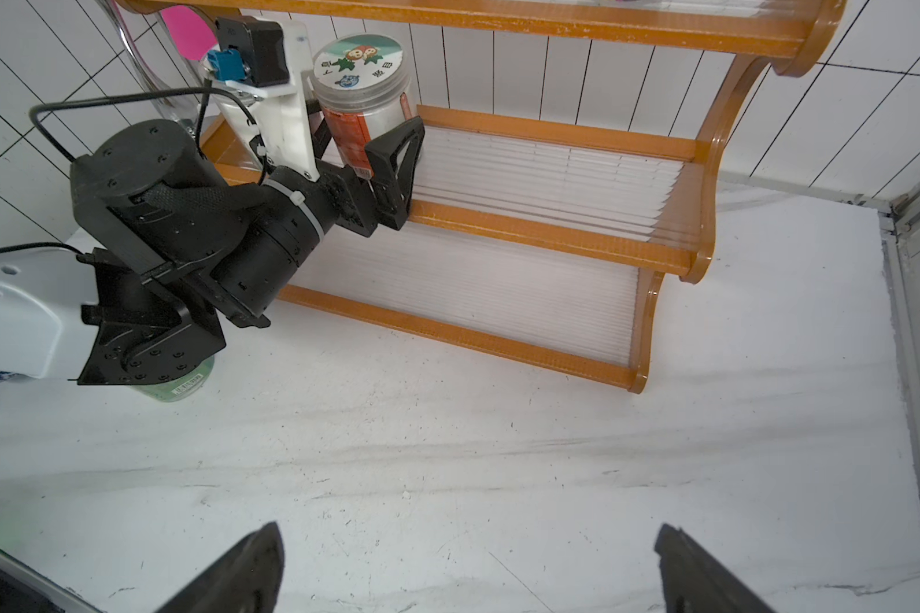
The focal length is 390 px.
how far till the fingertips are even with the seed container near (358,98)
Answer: about 284mm
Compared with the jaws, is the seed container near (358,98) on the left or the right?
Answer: left
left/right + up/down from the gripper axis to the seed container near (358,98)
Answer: left 87mm / up 104mm
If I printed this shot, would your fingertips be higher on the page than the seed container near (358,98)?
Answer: no
